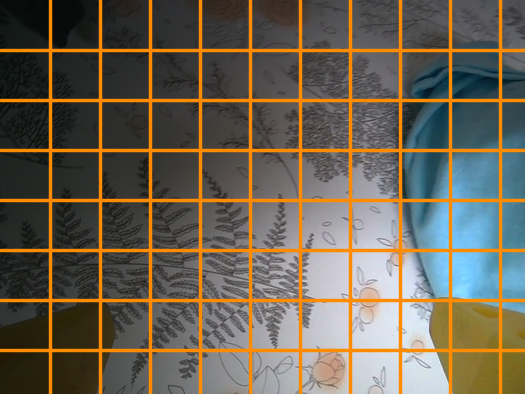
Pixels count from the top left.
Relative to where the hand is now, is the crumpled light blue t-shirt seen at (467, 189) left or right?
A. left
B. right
B
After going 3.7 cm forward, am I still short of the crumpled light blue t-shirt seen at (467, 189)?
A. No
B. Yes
B
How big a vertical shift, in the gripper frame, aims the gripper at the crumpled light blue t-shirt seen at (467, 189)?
0.3 cm up
